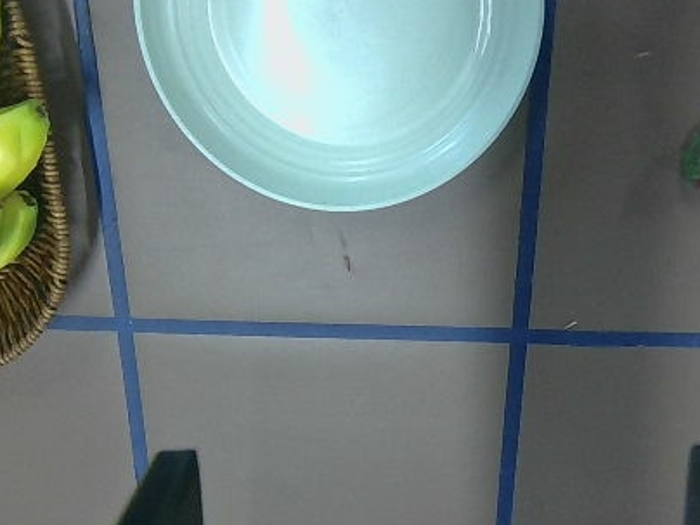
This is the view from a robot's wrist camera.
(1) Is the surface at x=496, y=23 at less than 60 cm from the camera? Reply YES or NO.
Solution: YES
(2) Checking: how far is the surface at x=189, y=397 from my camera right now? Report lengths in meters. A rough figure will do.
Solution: 0.51 m
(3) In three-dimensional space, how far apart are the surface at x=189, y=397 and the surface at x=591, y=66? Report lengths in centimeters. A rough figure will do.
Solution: 31 cm
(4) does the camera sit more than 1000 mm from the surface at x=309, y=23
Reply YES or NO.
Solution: NO
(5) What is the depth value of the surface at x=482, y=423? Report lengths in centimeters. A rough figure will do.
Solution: 50 cm
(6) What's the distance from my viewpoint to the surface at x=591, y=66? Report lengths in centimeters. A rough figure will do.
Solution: 41 cm
